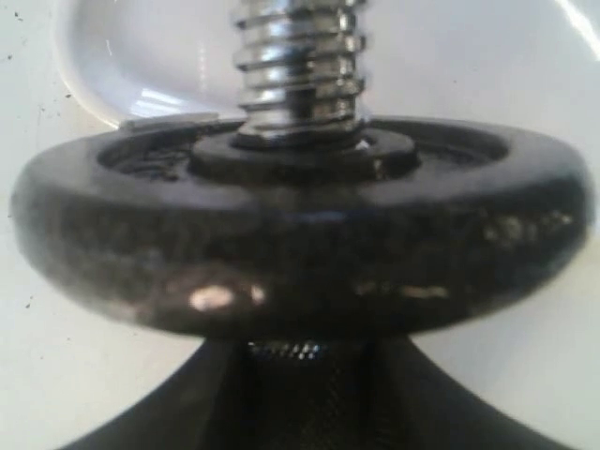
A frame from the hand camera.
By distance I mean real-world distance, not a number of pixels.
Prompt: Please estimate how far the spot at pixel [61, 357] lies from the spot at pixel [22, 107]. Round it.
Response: 0.08 metres

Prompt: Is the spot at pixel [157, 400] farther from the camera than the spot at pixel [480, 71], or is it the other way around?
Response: the spot at pixel [480, 71]

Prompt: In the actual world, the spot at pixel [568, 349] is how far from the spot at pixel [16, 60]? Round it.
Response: 0.23 metres

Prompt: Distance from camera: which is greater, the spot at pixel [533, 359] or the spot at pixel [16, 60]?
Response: the spot at pixel [533, 359]

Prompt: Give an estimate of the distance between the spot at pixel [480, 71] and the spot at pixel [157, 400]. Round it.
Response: 0.16 metres

